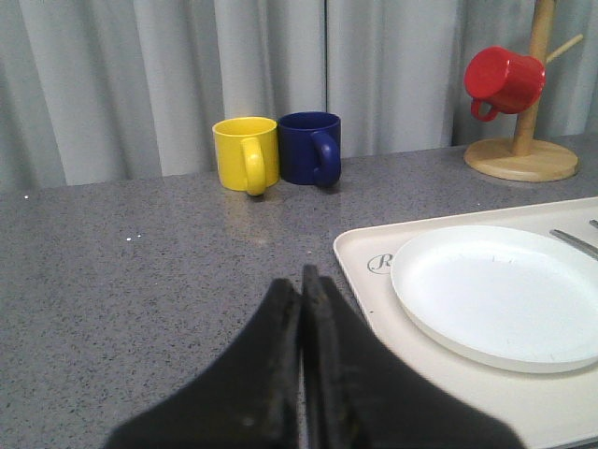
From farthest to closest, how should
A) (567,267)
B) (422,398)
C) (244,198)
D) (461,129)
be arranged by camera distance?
(461,129) > (244,198) > (567,267) > (422,398)

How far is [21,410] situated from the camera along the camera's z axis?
32.0 cm

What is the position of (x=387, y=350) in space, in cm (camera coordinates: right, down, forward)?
(1.5, 2.5, 8.0)

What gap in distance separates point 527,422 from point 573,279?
0.168 metres

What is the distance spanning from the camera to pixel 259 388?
0.067 m

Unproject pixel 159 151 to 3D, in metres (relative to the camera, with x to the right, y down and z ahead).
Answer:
(-0.208, -0.078, 0.681)

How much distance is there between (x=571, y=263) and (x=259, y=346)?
0.420m

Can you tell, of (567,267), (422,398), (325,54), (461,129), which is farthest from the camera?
(461,129)

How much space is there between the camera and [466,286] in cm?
41.4

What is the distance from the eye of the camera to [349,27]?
25.11 inches

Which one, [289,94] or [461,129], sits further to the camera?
[461,129]

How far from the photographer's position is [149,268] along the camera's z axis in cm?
46.9

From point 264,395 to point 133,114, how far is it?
2.221 feet

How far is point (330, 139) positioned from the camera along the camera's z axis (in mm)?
588

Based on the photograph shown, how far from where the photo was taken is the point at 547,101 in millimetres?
751

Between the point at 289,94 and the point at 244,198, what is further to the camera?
the point at 289,94

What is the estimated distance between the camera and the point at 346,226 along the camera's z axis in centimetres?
52.9

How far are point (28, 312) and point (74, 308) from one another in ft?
0.130

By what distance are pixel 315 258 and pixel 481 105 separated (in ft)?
1.060

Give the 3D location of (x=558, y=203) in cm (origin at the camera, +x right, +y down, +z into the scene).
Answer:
(29.5, 0.0, 52.7)

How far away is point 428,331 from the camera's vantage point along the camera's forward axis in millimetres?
357

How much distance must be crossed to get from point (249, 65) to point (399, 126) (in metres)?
0.252

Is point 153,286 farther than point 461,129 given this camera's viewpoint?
No
